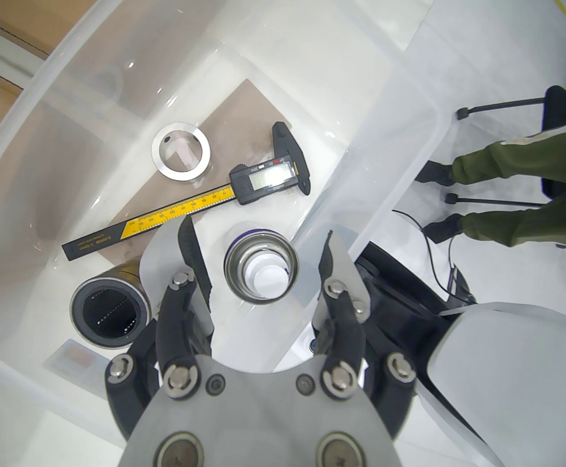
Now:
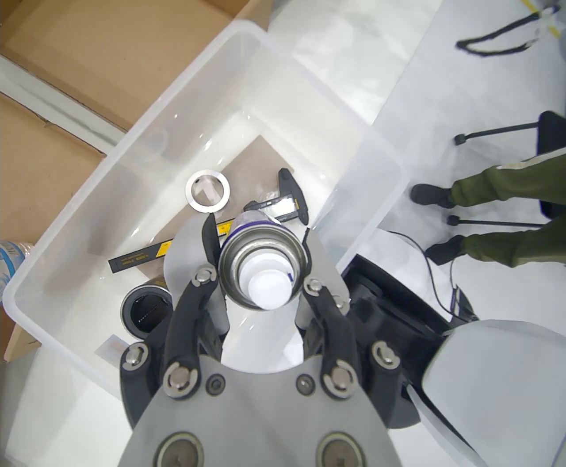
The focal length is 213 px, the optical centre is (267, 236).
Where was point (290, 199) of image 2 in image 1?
[287, 162]
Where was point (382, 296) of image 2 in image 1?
[379, 276]
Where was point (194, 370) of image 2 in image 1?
on the gripper
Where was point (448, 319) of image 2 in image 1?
[445, 298]
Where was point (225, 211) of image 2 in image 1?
[206, 178]
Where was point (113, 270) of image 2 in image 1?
[69, 258]
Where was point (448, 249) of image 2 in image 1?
[444, 228]
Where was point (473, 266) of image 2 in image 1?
[469, 245]
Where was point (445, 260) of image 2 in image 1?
[442, 239]
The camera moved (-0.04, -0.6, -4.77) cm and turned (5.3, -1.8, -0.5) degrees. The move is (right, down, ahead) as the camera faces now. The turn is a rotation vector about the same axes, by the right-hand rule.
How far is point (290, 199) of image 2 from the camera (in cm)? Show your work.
In image 1: (287, 162)
Lens distortion: small
With the camera's turn undone = (287, 162) rotated by (-5.3, 1.8, 0.5) degrees = (294, 183)
Parallax in y = 183 − 199 = -16 px
Pixels from centre = 183 − 236 = -53 px
Depth = (focal length × move down − pixels from centre × move ahead) ÷ parallax = (213 × (-0.6) − (-53) × (-4.77)) ÷ (-16) = (-127.8 − 252.81) ÷ (-16) = -380.61 ÷ (-16) = 23.8 cm
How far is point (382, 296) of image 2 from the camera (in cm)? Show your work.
In image 1: (379, 276)
Lens distortion: small
With the camera's turn undone = (379, 276) rotated by (-5.3, 1.8, 0.5) degrees = (390, 299)
Parallax in x = 390 − 382 = 8 px, too small to triangulate
Estimated depth ≈ 76.5 cm
